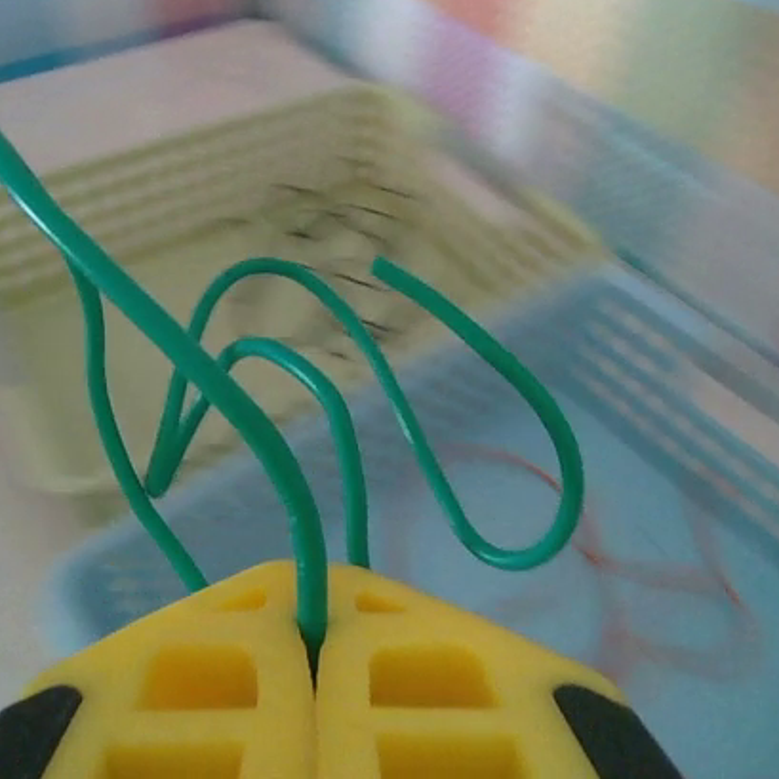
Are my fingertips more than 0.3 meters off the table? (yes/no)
No
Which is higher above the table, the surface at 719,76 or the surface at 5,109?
The surface at 719,76 is higher.
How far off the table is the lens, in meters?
It's 0.321 meters up.
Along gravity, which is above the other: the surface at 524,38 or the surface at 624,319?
It's the surface at 524,38.
